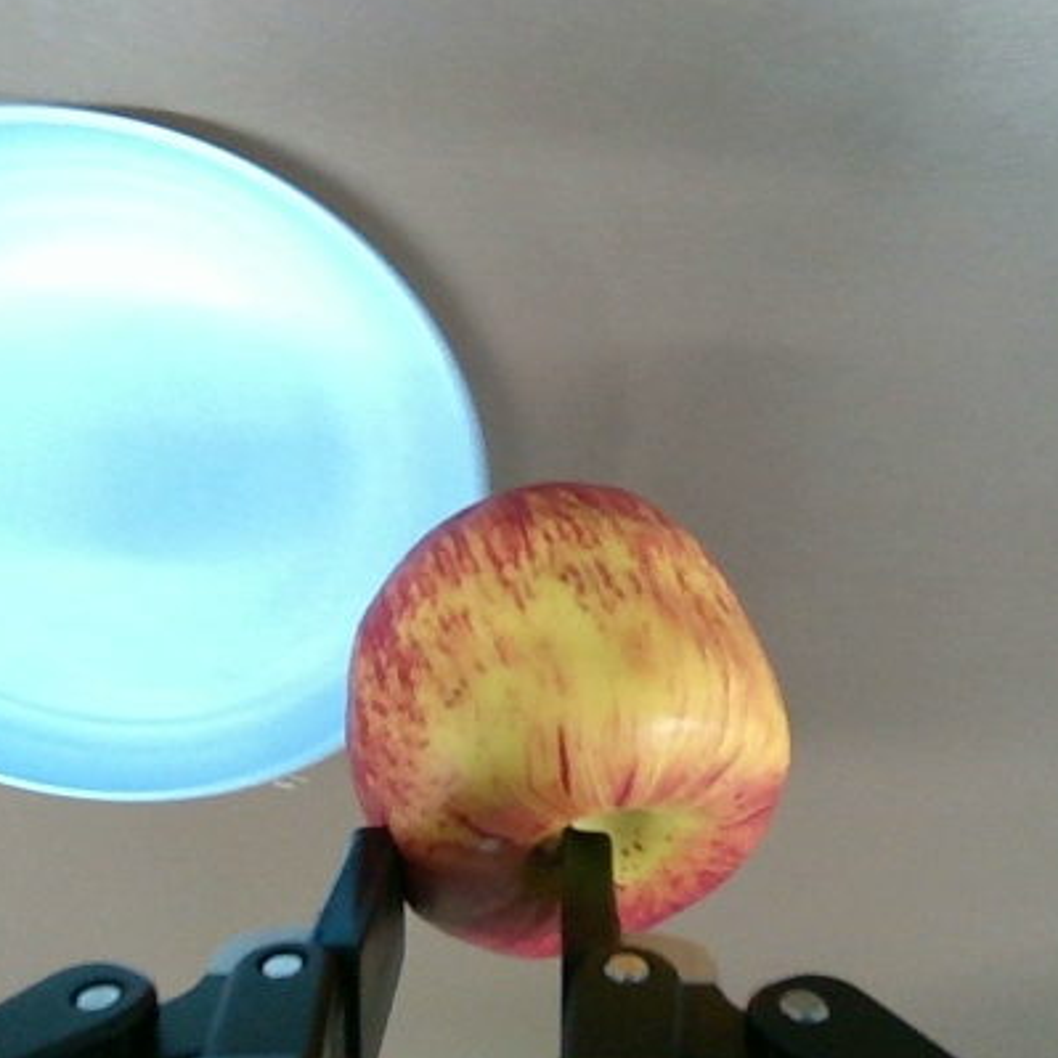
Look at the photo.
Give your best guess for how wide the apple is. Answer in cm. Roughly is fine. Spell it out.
six centimetres
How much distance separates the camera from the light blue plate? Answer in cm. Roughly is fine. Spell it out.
twenty-seven centimetres
